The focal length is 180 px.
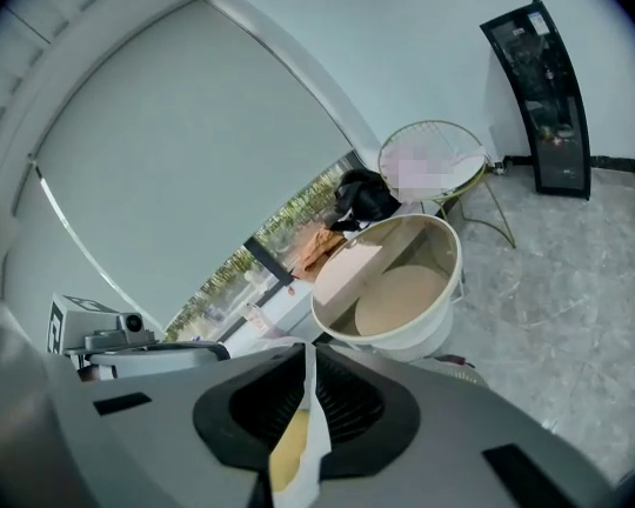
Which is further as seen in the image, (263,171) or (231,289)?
(231,289)

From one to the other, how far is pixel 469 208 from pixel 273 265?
148.5cm

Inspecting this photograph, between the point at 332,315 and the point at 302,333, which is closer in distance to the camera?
the point at 332,315

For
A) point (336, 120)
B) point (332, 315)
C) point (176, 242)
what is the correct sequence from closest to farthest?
1. point (332, 315)
2. point (176, 242)
3. point (336, 120)

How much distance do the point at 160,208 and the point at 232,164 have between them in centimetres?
48.5

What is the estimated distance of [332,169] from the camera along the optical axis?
1343 mm

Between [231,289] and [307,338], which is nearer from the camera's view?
[307,338]

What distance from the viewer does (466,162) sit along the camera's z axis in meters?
0.656

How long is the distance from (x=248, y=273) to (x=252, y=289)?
0.484 ft

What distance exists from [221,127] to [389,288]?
4.186 feet

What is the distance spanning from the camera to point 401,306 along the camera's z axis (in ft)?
2.483

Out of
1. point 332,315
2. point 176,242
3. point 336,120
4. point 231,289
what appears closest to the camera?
point 332,315

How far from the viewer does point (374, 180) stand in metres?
0.928

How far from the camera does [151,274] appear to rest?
32.53 inches

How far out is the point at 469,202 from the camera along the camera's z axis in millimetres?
1119

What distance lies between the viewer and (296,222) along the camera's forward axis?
1333 mm

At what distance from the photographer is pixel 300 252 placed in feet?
4.171

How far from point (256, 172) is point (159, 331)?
122.4cm

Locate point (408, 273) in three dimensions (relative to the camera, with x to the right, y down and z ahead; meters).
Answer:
(0.472, 0.099, 0.864)

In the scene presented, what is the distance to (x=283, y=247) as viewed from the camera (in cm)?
131.0

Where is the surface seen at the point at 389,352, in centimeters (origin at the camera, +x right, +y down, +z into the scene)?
(30.0, 40.2, 64.8)

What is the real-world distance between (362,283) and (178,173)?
120.9 centimetres

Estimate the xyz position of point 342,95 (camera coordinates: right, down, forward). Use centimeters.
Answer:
(14.9, -89.2, 80.8)
